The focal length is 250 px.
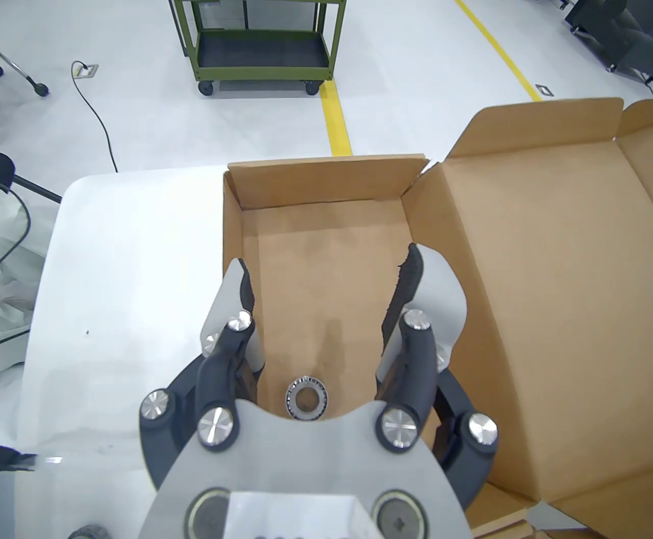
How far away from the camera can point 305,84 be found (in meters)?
1.212

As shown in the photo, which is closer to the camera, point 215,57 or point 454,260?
point 454,260

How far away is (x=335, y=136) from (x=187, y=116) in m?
0.705

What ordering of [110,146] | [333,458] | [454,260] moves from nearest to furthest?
[333,458] < [454,260] < [110,146]

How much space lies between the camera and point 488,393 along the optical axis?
0.197 meters

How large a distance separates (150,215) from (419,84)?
63.92 inches

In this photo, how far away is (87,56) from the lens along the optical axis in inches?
48.56

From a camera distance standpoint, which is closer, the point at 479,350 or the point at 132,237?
the point at 479,350

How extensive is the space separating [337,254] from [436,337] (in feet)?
0.640

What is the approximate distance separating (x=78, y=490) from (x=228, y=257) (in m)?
0.249

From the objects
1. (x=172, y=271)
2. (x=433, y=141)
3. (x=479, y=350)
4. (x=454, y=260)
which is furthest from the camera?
(x=433, y=141)

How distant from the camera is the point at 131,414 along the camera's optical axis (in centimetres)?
21.5

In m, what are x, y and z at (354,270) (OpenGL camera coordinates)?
(0.039, -0.011, -0.270)

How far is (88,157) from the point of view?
99.5 cm

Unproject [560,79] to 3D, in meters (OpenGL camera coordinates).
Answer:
(1.784, 1.325, -1.577)

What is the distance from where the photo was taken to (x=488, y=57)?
5.099ft

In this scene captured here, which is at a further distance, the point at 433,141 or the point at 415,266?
the point at 433,141

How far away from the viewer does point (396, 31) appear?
1543 mm

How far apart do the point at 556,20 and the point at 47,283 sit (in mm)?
3966

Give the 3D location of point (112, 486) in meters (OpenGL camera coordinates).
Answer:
(-0.181, -0.199, -0.193)

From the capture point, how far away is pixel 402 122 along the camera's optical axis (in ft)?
4.002

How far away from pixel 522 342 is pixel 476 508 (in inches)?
5.07

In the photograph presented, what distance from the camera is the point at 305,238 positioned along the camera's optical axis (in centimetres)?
27.9
